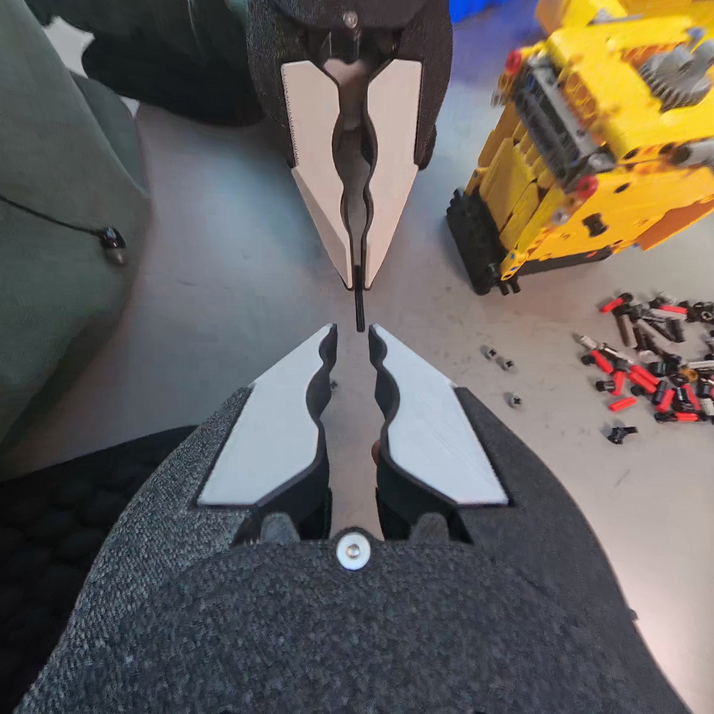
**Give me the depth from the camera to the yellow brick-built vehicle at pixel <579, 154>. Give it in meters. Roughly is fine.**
0.12 m

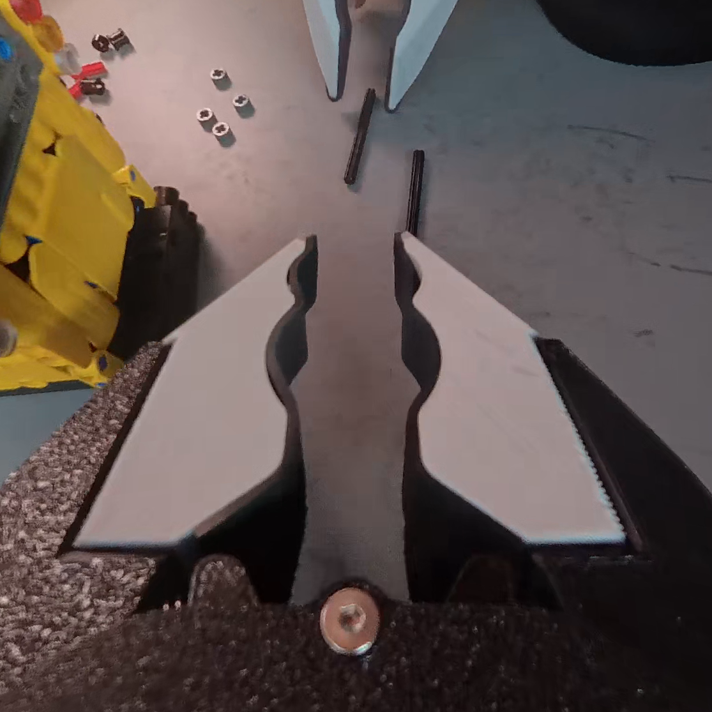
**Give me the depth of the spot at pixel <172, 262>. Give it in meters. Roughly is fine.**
0.17 m

